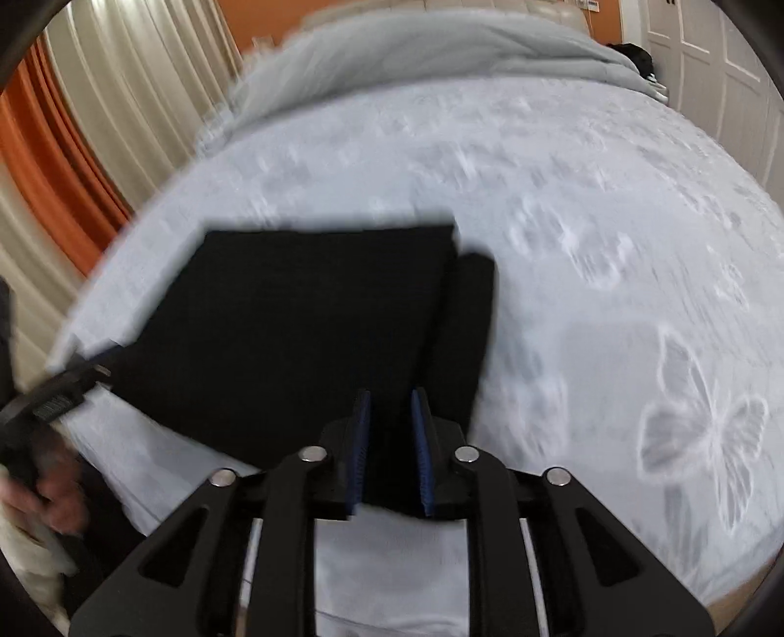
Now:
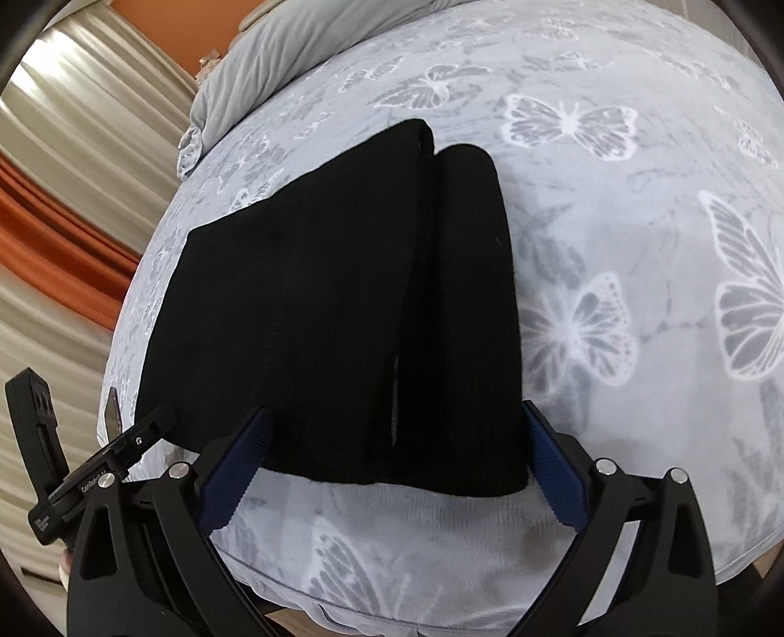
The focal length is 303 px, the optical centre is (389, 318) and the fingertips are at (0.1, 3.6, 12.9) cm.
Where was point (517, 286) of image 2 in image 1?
[483, 368]
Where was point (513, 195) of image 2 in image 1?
[504, 298]
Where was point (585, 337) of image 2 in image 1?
[527, 423]
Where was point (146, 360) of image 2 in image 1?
[126, 331]
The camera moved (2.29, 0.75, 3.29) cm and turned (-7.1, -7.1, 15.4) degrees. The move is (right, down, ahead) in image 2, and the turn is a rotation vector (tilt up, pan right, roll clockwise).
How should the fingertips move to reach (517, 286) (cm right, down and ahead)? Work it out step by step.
In image 1: (483, 368)
Lens distortion: too large to triangulate
Estimated depth ~ 13.5 cm
Right of the camera ~ 6.1 cm
Down from the camera ~ -1.5 cm
Offset = (right, down, depth) - fingertips = (6.1, -1.5, 13.5) - (0.1, 3.6, 12.9) = (6.0, -5.1, 0.6) cm
Would closing now pinch that exact spot? no
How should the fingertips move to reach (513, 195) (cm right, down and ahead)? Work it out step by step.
In image 1: (504, 298)
Lens distortion: too large to triangulate
Estimated depth ~ 15.6 cm
Right of the camera ~ 7.2 cm
Down from the camera ~ -7.2 cm
Offset = (right, down, depth) - fingertips = (7.2, -7.2, 15.6) - (0.1, 3.6, 12.9) = (7.1, -10.8, 2.7) cm
Would closing now pinch that exact spot? no
